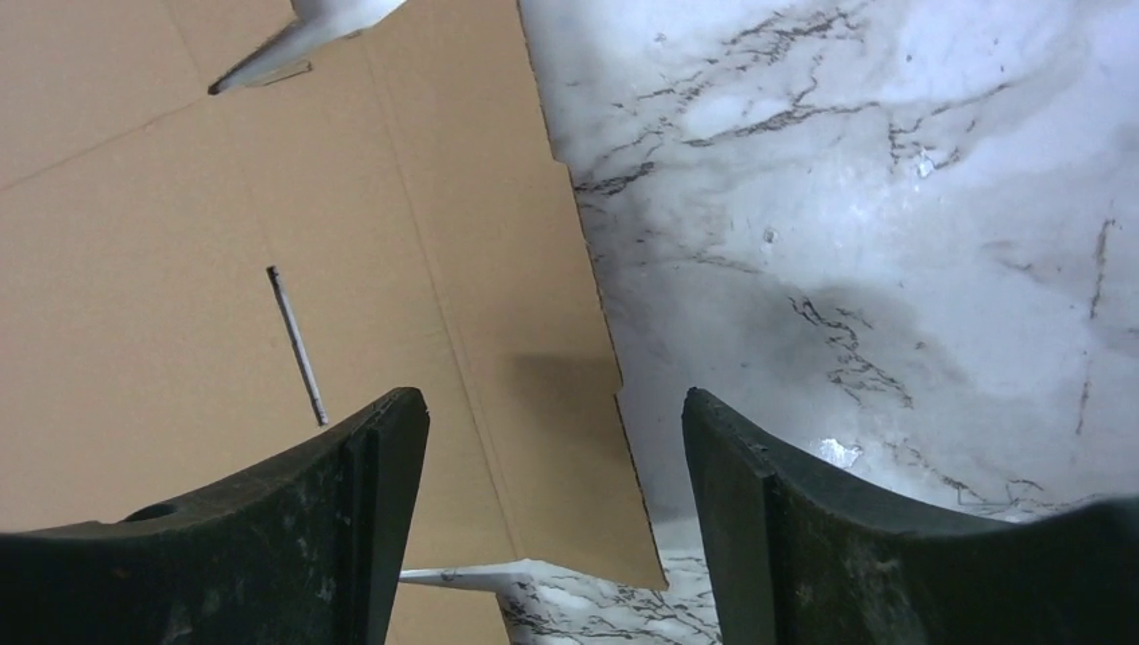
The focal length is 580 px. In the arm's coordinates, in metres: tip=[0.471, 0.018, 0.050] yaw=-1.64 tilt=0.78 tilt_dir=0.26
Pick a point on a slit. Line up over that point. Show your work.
Slit: at (274, 274)
Going straight down, the gripper lands at: (588, 372)
Error right in the image ~ -0.117 m
Error up in the image ~ 0.030 m
Image right, in the arm's axes = (cos(yaw), sin(yaw)) = (cos(-1.64), sin(-1.64)) = (-0.069, -0.998)
Image up, in the arm's axes = (-sin(yaw), cos(yaw)) = (0.998, -0.069)
Move = error right * image right + error up * image up = -0.117 * (-0.069, -0.998) + 0.030 * (0.998, -0.069) = (0.038, 0.115) m
New position = tip + move = (0.471, 0.018) + (0.038, 0.115) = (0.509, 0.133) m
Length of the move = sqrt(0.038**2 + 0.115**2) = 0.121 m
Lined up before the move (within 0.02 m)? 0.121 >= 0.02, so no
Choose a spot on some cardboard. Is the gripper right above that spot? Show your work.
Cardboard: at (361, 175)
Going straight down, the gripper lands at: (588, 372)
Error right in the image ~ -0.077 m
Error up in the image ~ 0.063 m
Image right, in the arm's axes = (cos(yaw), sin(yaw)) = (cos(-1.64), sin(-1.64)) = (-0.069, -0.998)
Image up, in the arm's axes = (-sin(yaw), cos(yaw)) = (0.998, -0.069)
Move = error right * image right + error up * image up = -0.077 * (-0.069, -0.998) + 0.063 * (0.998, -0.069) = (0.068, 0.072) m
New position = tip + move = (0.471, 0.018) + (0.068, 0.072) = (0.539, 0.090) m
Length of the move = sqrt(0.068**2 + 0.072**2) = 0.099 m
Lined up (within 0.02 m)? 0.099 >= 0.02, so no
